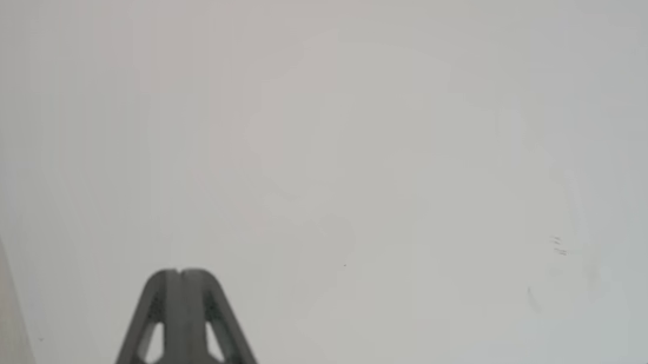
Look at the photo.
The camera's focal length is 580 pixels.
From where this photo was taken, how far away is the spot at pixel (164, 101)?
0.555 m
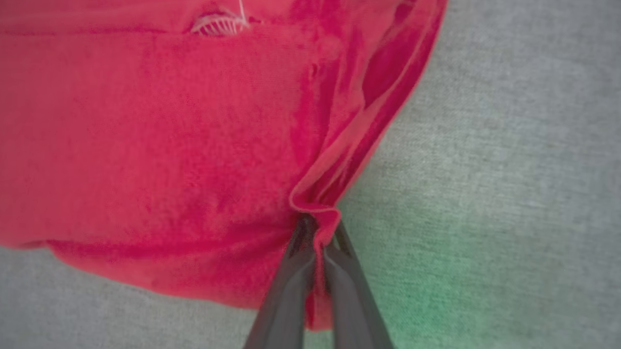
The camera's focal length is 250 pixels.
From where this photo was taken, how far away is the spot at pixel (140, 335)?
0.110 m
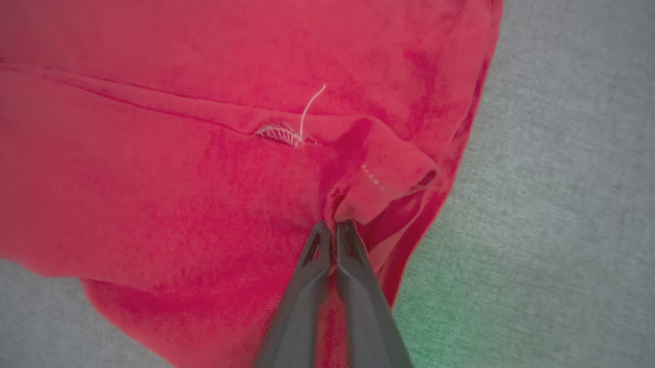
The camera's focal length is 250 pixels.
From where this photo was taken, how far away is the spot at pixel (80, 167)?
0.116 m
